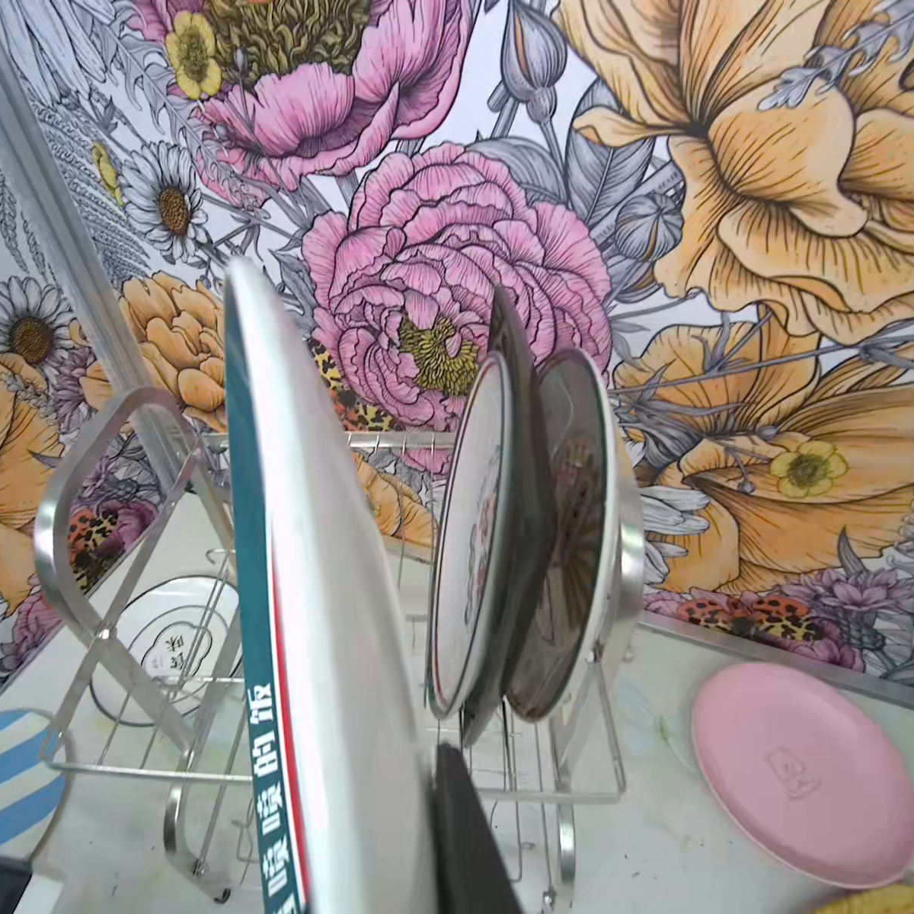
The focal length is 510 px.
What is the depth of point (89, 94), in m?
0.529
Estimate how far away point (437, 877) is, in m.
0.072
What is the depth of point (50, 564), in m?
0.288
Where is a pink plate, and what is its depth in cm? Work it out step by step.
Pixel: (802, 766)
Endpoints: (753, 839), (861, 712)
Span in pixels = √((861 − 753)² + (839 − 712)²) = 167 px
Real span ≈ 18.0 cm
Depth = focal length × real span / span in pixels = 510 × 18.0 / 167 = 55.0 cm
